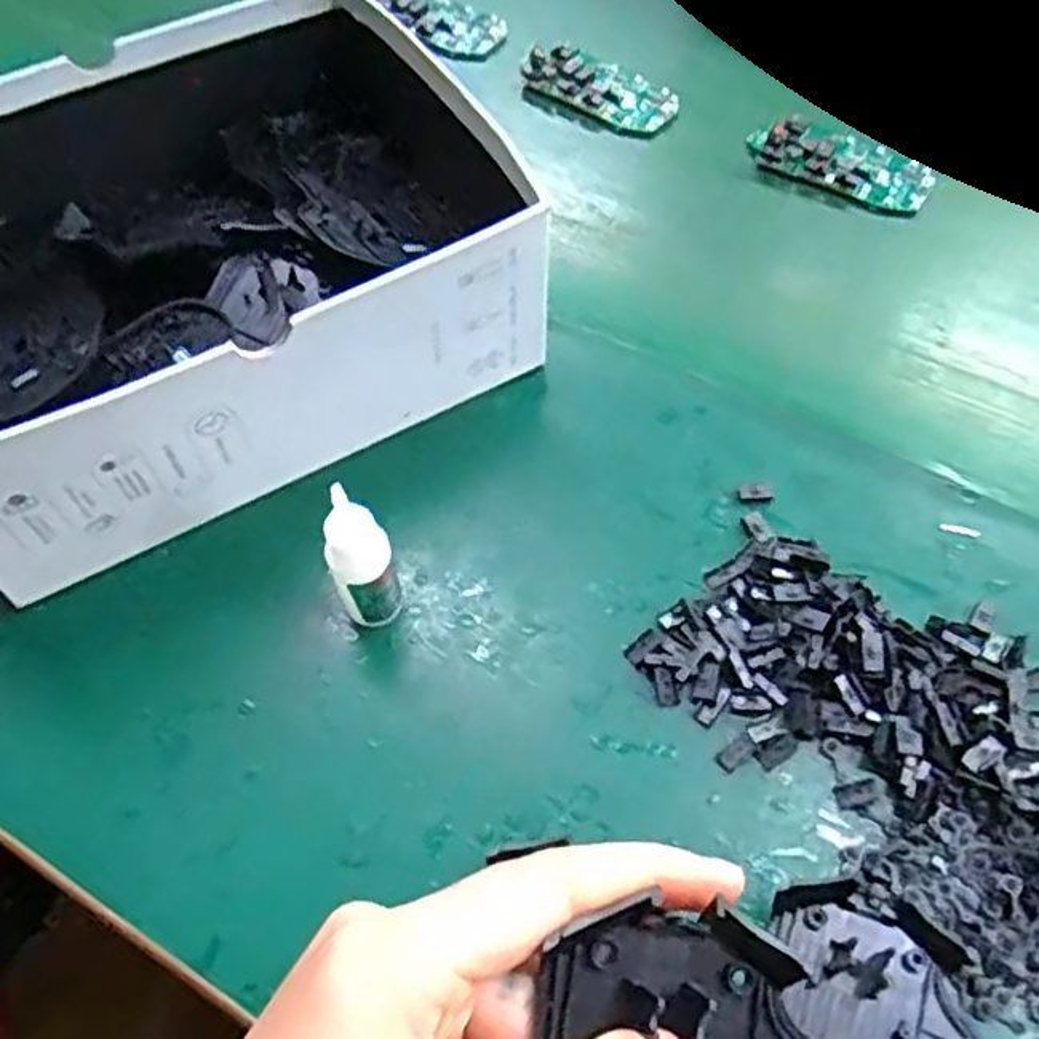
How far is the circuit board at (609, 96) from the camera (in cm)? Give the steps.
Edges: (524, 58), (671, 124)
Actual span ~ 9.3 cm
Span in pixels = sqrt((671 - 524)**2 + (124 - 58)**2) = 161 px
Focal length ~ 920 px
Distance from the camera = focal length * actual span / span in pixels = 920 * 9.3 / 161 = 53.1 cm
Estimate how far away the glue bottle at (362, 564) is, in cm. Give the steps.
Edges: (338, 481), (375, 628)
Actual span ~ 5.2 cm
Span in pixels = sqrt((375 - 338)**2 + (628 - 481)**2) = 152 px
Distance from the camera = focal length * actual span / span in pixels = 920 * 5.2 / 152 = 31.5 cm
